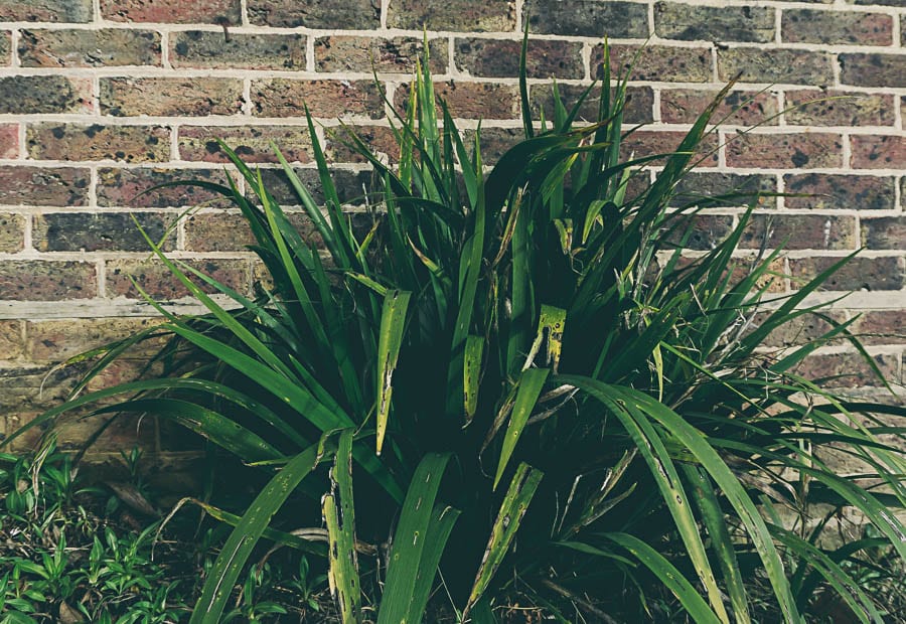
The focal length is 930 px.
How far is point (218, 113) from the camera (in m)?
1.376
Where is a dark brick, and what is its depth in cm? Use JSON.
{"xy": [98, 142], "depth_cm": 135.9}
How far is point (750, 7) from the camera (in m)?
1.461
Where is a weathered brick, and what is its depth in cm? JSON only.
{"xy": [166, 280], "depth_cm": 137.1}
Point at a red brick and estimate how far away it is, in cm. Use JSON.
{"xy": [170, 97], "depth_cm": 136.6}
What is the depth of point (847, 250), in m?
1.475
